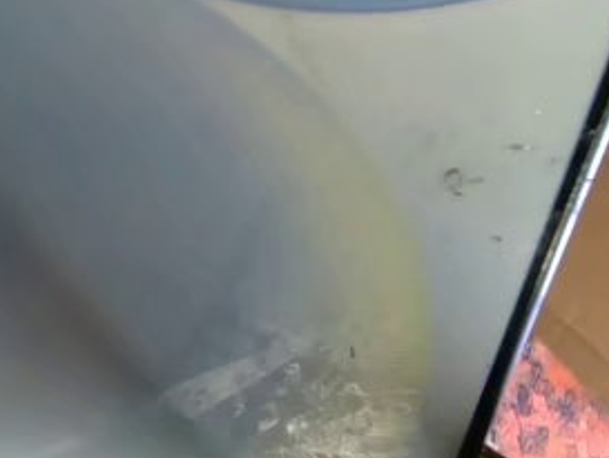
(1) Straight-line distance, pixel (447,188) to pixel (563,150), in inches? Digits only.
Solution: 0.4
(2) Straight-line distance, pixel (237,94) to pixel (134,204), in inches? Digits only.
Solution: 0.6
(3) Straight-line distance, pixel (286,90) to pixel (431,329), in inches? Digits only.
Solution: 1.2
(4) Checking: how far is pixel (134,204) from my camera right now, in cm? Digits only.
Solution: 6.5
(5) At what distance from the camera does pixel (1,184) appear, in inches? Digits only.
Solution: 2.4
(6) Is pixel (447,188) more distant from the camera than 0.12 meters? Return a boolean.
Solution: false
